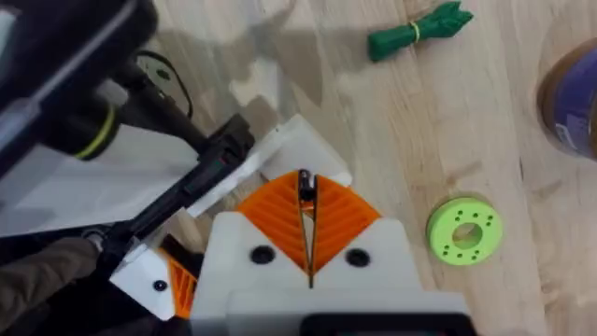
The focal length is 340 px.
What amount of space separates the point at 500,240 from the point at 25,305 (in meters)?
1.189

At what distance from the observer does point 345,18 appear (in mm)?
349

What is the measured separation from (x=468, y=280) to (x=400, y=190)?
170 millimetres

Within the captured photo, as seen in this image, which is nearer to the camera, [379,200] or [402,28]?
[402,28]

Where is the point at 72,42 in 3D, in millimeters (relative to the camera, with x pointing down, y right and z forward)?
(-29, -53, 79)

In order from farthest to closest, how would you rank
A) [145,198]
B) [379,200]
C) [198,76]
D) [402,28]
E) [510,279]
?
1. [510,279]
2. [379,200]
3. [198,76]
4. [402,28]
5. [145,198]

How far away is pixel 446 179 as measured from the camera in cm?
41.1

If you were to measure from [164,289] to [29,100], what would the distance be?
7.65 inches

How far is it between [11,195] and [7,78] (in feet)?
0.202

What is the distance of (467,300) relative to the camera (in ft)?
1.558

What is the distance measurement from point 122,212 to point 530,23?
1.371 ft

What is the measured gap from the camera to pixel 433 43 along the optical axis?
0.359m

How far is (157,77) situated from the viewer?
0.366 metres

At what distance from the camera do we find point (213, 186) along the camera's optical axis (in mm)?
200

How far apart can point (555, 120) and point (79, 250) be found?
133.5cm

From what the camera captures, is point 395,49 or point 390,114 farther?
point 390,114

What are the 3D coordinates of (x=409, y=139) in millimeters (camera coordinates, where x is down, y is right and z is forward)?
(-33, 129, 394)

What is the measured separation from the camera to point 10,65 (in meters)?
0.077

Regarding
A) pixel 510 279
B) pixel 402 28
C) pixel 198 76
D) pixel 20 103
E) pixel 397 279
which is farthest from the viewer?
pixel 510 279

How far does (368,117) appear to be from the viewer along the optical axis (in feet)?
1.260

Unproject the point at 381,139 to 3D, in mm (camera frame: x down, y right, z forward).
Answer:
(-33, 96, 393)

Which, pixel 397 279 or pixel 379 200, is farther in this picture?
pixel 379 200

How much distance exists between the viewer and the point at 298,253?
14.8 centimetres
